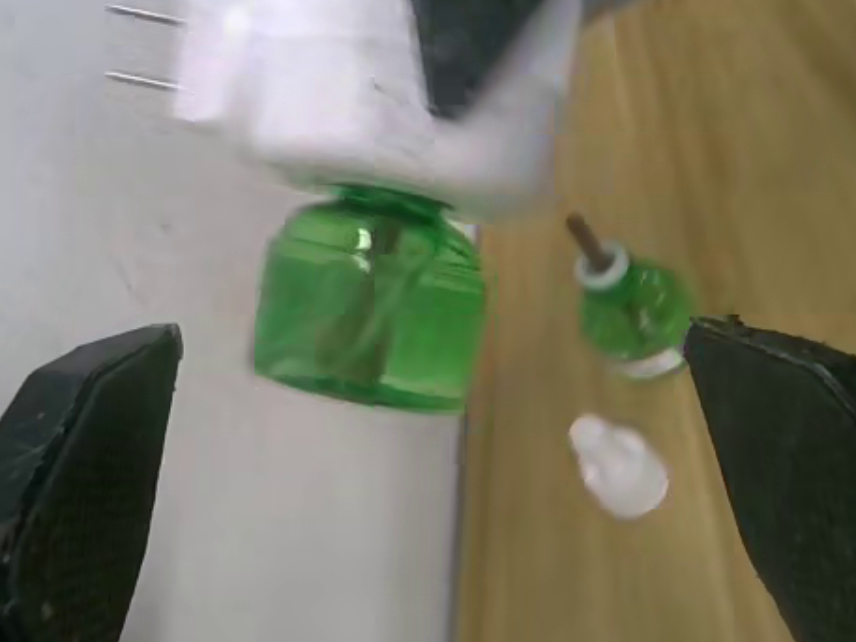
### To set a sponge in the opposite half of the image from the brown wick, should the robot put it in the left or right half?
left

### If the image were rotated 90 degrees clockwise, would the brown wick be above or below the green bottle @ <371, 298>?
below

### Suppose the brown wick and the green bottle @ <371, 298> were aligned directly in front of the lens, one behind the other. Which would hide the other, the green bottle @ <371, 298> or the brown wick?
the green bottle

### A tray lid slides in from the camera's right side. Which is hidden last: the green bottle @ <371, 298> or the white cap @ <622, 470>?
the green bottle

### For which would a laser rangefinder at the camera measure a shorter light flight time: the white cap @ <622, 470> or the green bottle @ <371, 298>?
the green bottle

